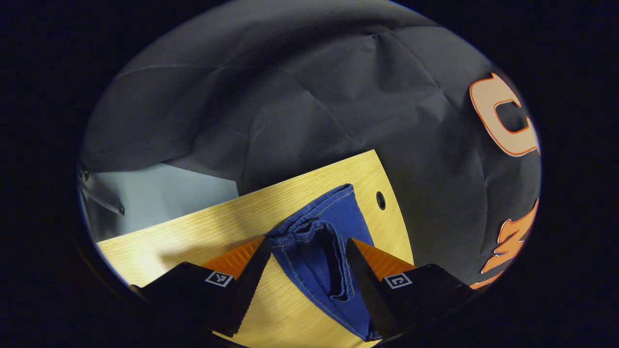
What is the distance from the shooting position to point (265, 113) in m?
0.44

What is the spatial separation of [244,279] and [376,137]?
530mm

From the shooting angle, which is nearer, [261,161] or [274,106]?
[274,106]

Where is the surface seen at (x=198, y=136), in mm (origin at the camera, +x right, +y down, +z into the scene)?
(-375, -157, 416)

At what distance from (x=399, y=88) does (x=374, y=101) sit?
0.10 m

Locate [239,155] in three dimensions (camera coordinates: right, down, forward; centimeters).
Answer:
(-28.5, -10.2, 58.7)

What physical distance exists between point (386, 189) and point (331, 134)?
0.918 feet

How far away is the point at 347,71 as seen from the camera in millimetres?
322

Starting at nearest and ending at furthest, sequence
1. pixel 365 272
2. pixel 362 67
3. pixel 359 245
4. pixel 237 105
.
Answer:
pixel 365 272
pixel 359 245
pixel 362 67
pixel 237 105

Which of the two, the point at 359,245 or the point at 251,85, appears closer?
the point at 359,245

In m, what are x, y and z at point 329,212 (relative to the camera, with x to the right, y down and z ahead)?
(0.030, 0.059, 0.221)

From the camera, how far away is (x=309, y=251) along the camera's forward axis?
6.77 inches

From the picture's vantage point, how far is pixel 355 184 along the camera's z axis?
34.8cm

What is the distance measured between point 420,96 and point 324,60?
0.31m

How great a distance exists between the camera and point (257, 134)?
0.50 m

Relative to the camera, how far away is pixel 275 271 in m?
0.14

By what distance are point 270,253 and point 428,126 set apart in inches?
21.00

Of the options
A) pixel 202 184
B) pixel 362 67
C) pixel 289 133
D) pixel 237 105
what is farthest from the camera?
pixel 202 184

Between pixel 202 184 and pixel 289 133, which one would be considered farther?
pixel 202 184

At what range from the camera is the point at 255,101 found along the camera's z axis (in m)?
0.39

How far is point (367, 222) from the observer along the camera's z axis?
1.077 feet

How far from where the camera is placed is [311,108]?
428 mm

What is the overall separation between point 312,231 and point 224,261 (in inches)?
4.60
